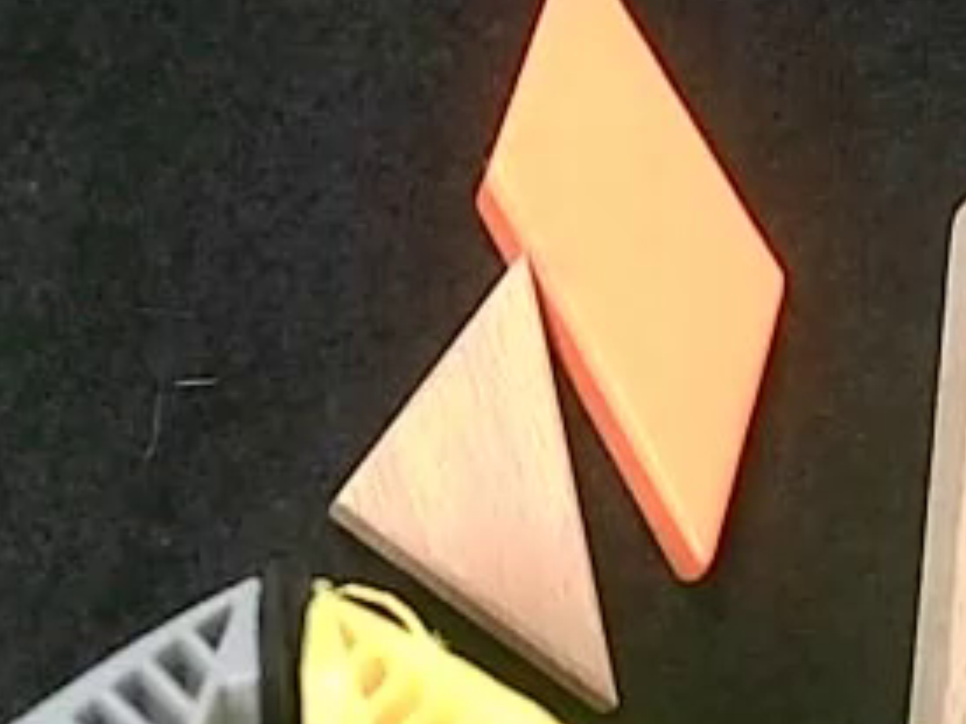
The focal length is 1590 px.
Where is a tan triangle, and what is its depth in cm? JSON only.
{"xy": [460, 494], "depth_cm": 16.2}
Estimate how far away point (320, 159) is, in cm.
18.0
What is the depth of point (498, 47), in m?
0.187
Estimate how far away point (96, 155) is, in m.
0.178
